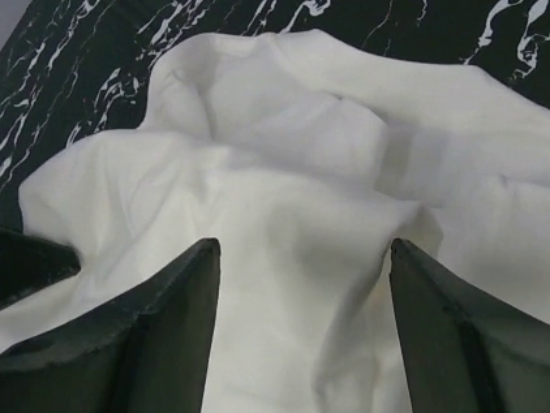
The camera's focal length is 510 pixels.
measured depth of the surface at 93,172 (mm): 253
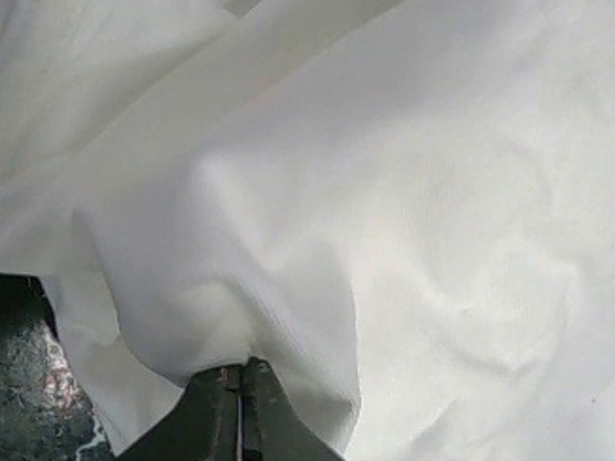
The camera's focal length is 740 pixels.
measured depth of the surface at 595,373 (mm): 207
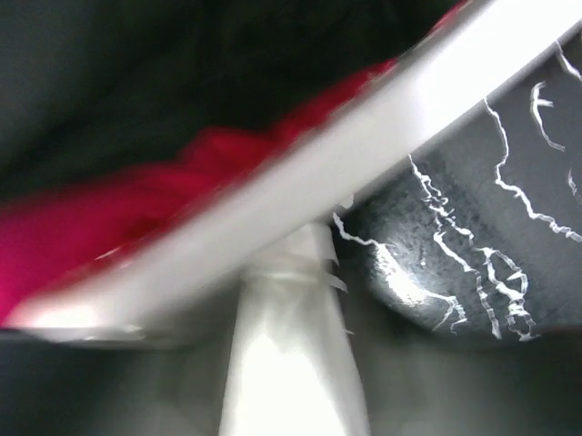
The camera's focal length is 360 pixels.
measured depth of the surface at 26,288 (mm): 72
